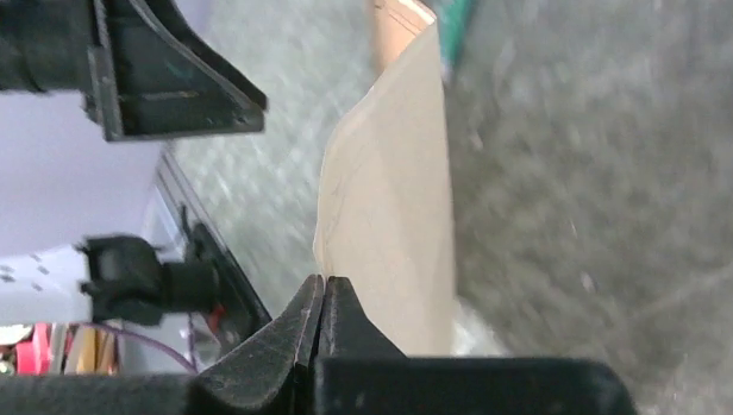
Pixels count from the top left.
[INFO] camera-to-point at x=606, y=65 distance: 28 centimeters
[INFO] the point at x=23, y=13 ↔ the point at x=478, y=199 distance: 28 centimeters
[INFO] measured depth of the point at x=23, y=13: 28 centimeters
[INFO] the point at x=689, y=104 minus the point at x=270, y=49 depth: -32 centimeters
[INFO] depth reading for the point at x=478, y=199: 33 centimeters
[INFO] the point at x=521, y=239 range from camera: 31 centimeters
